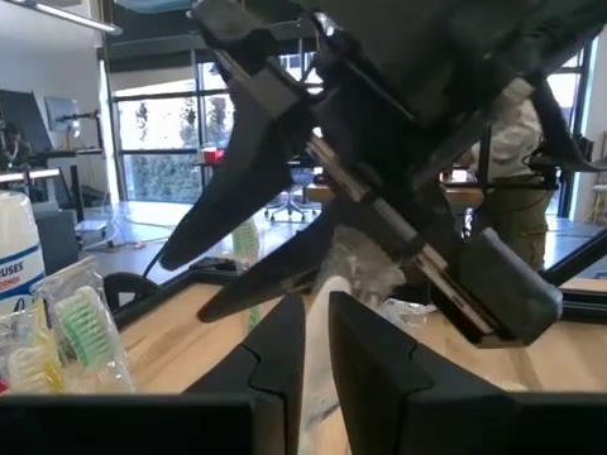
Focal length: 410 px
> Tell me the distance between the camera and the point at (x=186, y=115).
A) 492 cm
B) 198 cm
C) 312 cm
A
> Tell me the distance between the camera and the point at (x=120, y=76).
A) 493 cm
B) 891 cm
A
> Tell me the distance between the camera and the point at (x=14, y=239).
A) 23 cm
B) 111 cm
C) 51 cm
A
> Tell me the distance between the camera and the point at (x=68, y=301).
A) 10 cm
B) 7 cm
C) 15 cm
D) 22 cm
C
